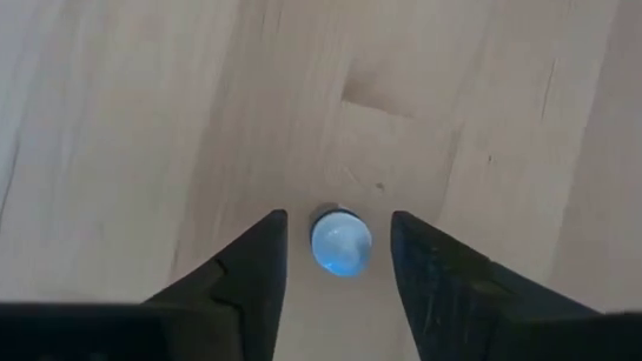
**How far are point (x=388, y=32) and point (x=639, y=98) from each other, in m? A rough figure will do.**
0.10m

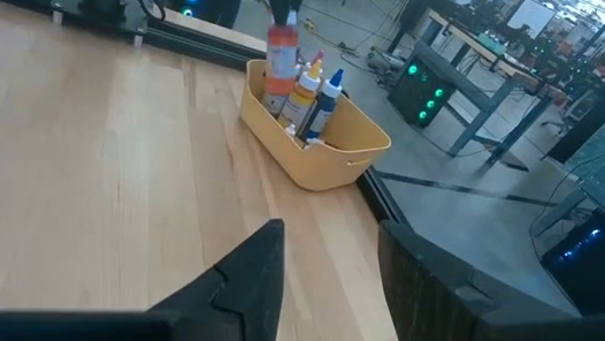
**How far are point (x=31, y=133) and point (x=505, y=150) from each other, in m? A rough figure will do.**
3.92m

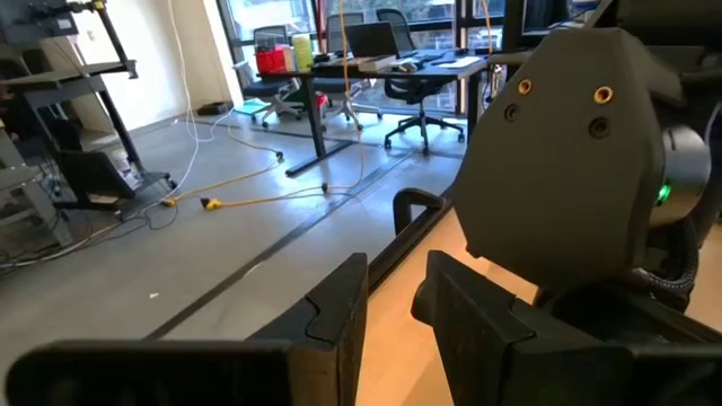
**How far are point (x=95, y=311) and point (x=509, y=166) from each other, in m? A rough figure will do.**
2.22m

